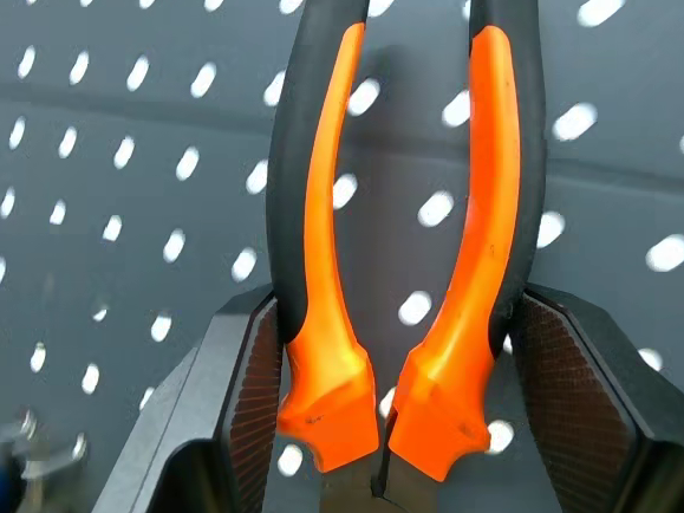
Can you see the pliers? Yes.
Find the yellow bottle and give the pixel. No yellow bottle in view.
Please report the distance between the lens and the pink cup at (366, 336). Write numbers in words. No pink cup visible.
